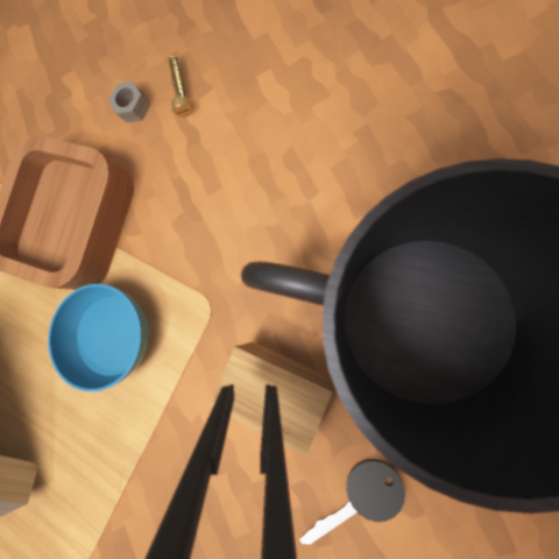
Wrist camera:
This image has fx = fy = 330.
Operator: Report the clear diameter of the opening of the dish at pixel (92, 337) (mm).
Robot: about 54 mm
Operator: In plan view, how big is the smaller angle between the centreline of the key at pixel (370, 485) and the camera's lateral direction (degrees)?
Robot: about 53 deg
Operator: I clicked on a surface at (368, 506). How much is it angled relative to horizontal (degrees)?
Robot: about 0 deg
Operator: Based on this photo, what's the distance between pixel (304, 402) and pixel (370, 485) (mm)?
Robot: about 56 mm
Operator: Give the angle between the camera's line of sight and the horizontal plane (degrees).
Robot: about 76 deg
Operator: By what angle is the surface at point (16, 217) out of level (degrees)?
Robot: about 90 deg
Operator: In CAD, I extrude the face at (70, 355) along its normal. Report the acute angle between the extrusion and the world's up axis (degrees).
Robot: about 64 deg
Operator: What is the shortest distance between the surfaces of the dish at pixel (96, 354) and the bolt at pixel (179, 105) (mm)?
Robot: about 107 mm
